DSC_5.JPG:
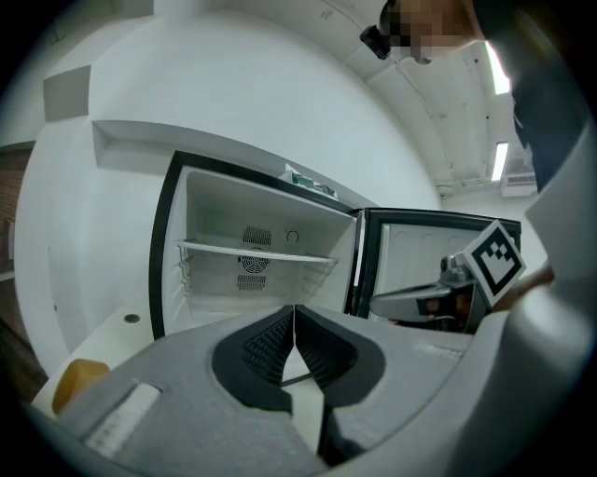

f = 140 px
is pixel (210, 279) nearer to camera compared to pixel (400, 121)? Yes.
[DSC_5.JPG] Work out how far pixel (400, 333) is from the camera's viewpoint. 53mm.
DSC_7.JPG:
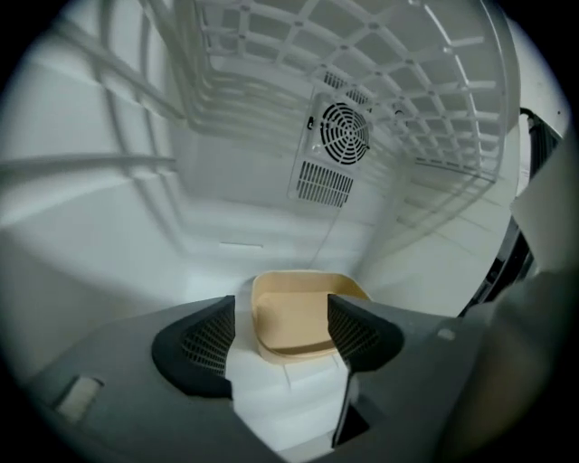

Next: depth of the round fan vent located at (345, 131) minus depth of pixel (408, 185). -64mm.
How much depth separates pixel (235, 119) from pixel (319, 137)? 31mm.
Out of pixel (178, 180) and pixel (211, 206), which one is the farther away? Pixel (211, 206).
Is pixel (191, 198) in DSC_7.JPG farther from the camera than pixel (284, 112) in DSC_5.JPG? No.
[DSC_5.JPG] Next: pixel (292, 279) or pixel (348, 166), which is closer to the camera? Pixel (292, 279).
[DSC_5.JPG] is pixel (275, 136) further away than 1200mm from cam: No.
